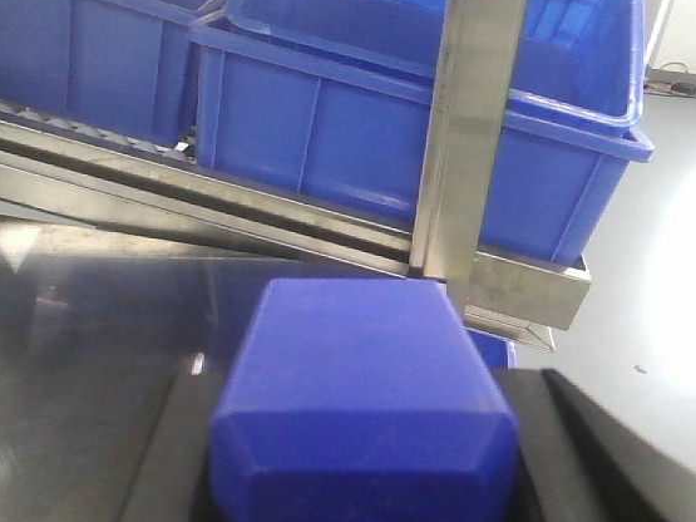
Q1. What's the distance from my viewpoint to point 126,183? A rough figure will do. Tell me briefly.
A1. Seen from the camera, point 126,183 lies at a depth of 66 centimetres.

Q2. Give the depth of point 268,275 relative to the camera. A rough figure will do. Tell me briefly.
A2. Point 268,275 is at a depth of 60 centimetres.

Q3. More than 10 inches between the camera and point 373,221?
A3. yes

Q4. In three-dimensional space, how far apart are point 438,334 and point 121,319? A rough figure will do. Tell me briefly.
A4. A string stretched from point 438,334 to point 121,319 would measure 46 centimetres.

